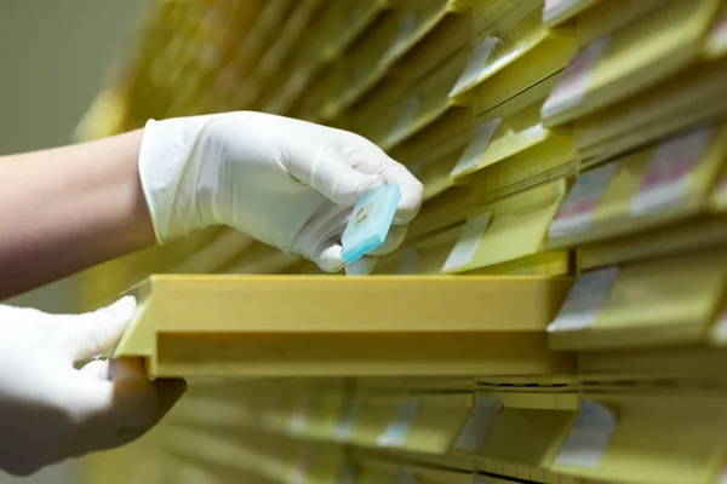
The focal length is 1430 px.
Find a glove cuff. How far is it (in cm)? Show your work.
Location: (171, 176)
Edges: (171, 119), (171, 240)
Apparent size = 240 - 119 = 121 px
Actual size ≈ 7.5 cm
Depth = focal length * actual size / apparent size = 1430 * 7.5 / 121 = 88.6 cm
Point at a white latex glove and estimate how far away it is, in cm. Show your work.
Location: (268, 182)
Edges: (139, 162), (421, 203)
Apparent size = sqrt((421 - 139)^2 + (203 - 162)^2) = 285 px
Actual size ≈ 16.9 cm
Depth = focal length * actual size / apparent size = 1430 * 16.9 / 285 = 84.8 cm
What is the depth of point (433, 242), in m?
0.87
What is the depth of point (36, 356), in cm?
67.8
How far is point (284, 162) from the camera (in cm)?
81.5
